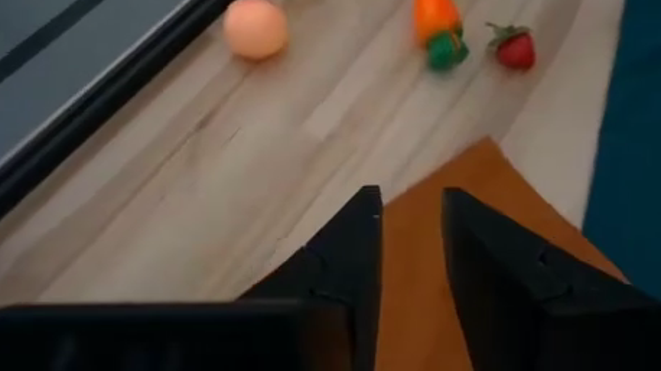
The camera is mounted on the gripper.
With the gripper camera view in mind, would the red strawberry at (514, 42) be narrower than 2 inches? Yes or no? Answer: Yes
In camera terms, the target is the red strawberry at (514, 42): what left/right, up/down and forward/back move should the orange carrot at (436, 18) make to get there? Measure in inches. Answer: Right 2.6 inches, down 0.8 inches, forward 0.1 inches
